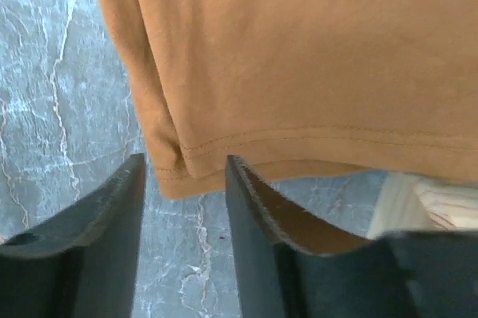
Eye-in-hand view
Forward distance along the gripper's axis, fingertips to the brown fabric at 310,22? Roughly 4.7 cm
Test item: indicate whether the brown fabric at 310,22 is located left or right of the gripper. Right
